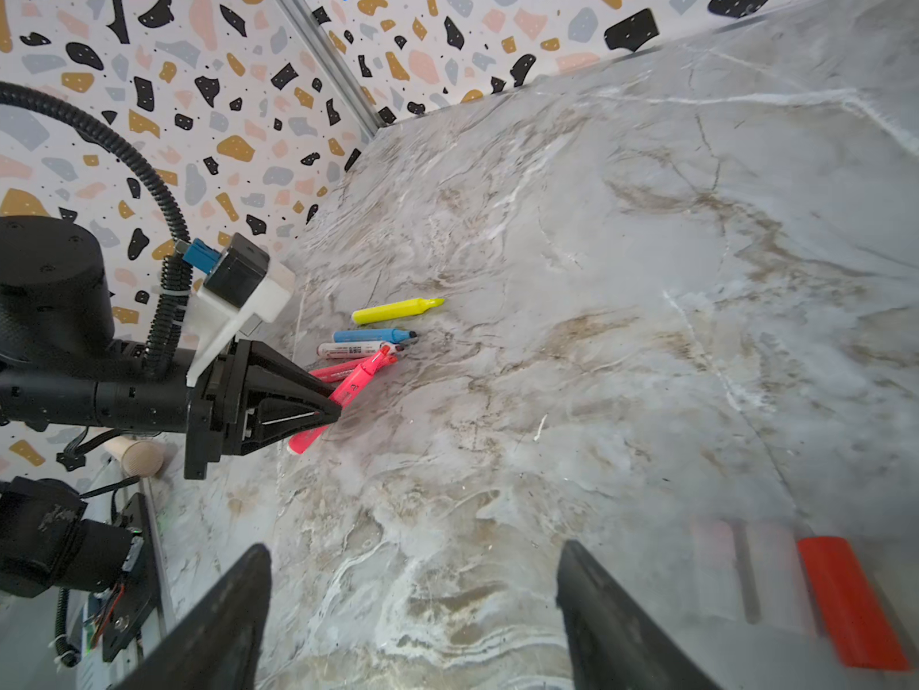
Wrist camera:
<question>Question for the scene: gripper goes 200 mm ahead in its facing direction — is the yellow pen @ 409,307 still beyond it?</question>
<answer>Yes.</answer>
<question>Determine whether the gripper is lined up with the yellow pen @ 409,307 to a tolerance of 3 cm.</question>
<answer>No.</answer>
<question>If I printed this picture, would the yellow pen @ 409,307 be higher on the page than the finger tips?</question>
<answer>Yes.</answer>
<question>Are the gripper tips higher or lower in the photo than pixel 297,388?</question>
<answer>Lower.</answer>
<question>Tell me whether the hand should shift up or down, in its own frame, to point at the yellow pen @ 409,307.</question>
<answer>Down.</answer>
